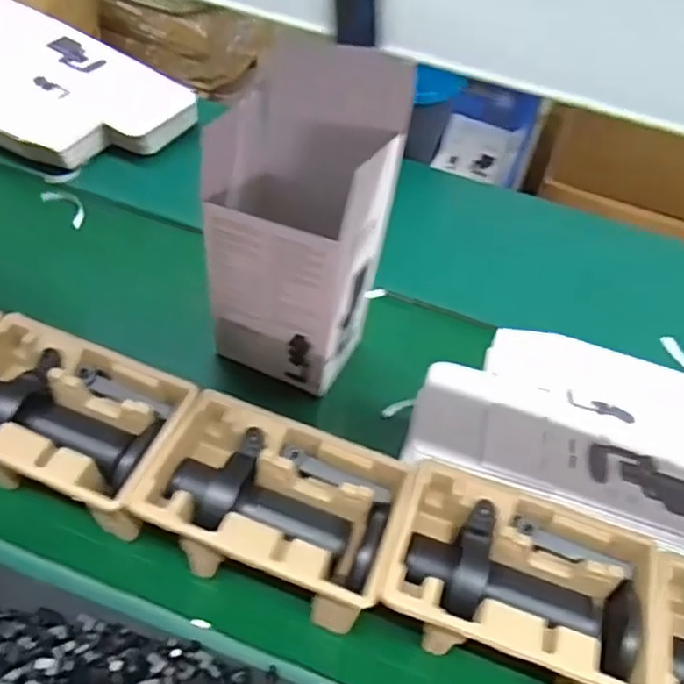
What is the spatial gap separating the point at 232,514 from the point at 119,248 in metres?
0.941

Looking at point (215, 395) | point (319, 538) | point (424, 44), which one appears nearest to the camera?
point (424, 44)

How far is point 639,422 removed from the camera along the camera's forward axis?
720 mm

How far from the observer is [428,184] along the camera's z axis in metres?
1.033

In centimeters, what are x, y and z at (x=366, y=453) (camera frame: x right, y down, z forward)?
(2.4, 10.7, 63.3)

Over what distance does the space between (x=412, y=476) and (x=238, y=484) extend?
16.2 centimetres

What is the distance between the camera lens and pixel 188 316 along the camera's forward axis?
59.14 inches

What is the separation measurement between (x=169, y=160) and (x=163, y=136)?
1.91 inches

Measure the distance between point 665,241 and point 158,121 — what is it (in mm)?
833

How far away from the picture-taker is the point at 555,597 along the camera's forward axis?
1.972ft

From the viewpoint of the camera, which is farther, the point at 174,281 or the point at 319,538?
the point at 174,281

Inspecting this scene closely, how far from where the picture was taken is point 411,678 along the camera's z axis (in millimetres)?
655

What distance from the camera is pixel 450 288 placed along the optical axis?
1.069 metres

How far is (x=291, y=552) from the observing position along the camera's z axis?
0.563 m

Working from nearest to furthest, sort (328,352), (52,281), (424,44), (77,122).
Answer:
(424,44) → (328,352) → (77,122) → (52,281)

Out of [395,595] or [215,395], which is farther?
[215,395]

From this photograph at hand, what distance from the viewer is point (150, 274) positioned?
142.8cm

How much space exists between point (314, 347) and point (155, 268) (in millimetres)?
787

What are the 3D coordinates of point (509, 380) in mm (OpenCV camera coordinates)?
(189, 43, 750)

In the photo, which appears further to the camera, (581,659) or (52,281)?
(52,281)

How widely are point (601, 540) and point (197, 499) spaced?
369mm

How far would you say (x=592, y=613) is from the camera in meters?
0.600

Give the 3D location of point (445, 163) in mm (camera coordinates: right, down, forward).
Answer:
(323, -560, 2079)
